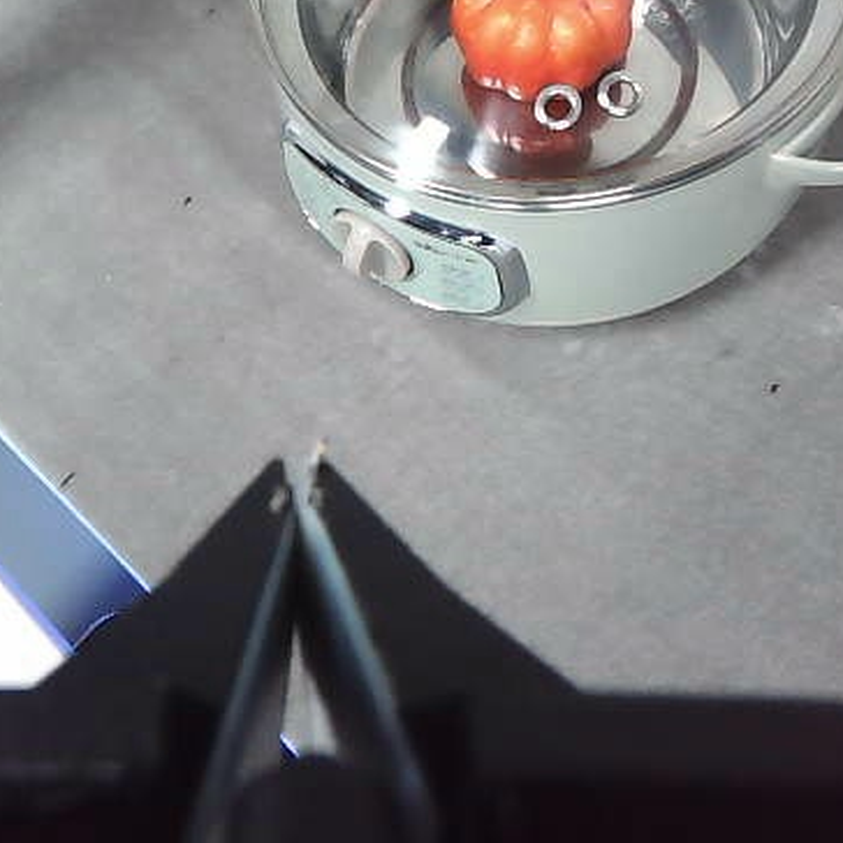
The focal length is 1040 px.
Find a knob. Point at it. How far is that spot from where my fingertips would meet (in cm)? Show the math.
Where the fingertips would meet: pixel (297, 485), depth ≈ 13.4 cm
Knob: pixel (376, 253), depth ≈ 42.6 cm
Ahead = object depth − fingertip depth = 42.6 − 13.4 = 29.2 cm
Right of the fingertips ≈ 3.2 cm
Down from the fingertips ≈ -3.8 cm
Total distance = √(ahead² + right² + down²) = √(29.2² + 3.2² + (-3.8)²) = 29.6 cm
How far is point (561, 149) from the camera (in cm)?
48.9
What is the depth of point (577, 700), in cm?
5.8
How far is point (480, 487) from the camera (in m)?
0.47
